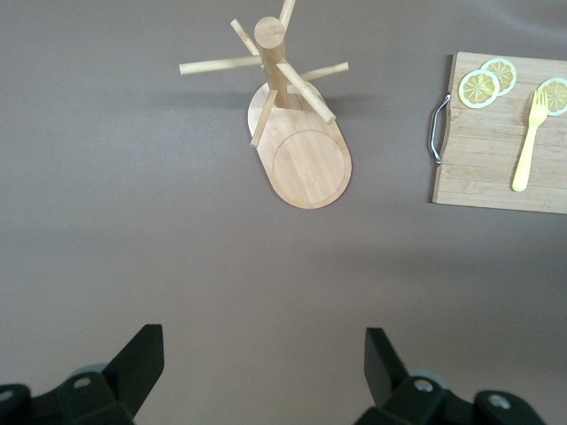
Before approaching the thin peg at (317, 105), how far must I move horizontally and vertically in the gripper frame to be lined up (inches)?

Shift 1.5in to the right and 5.7in up.

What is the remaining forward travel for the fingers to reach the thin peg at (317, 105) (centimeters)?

About 14.3cm, forward only.

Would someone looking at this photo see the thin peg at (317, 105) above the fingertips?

Yes.

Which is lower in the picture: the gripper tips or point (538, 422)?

In the picture, point (538, 422) appears lower than the gripper tips.

